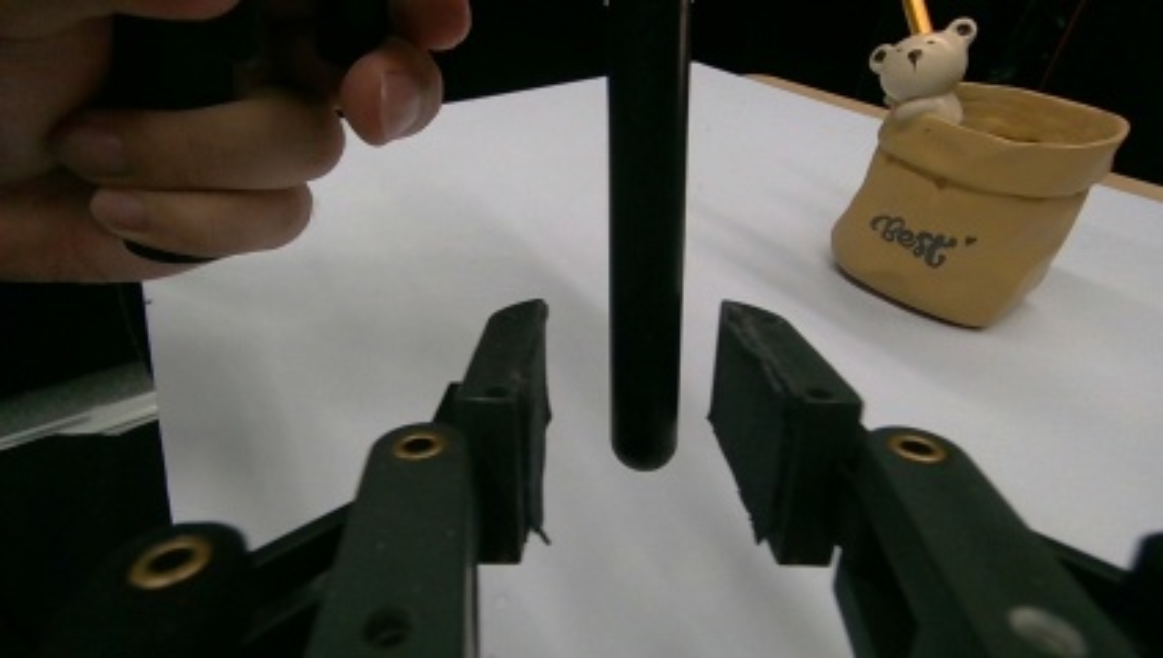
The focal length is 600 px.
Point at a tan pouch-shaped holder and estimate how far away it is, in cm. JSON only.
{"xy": [950, 231], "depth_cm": 22.3}
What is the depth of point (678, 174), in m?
0.079
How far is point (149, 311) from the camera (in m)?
0.247
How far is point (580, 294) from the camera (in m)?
0.258
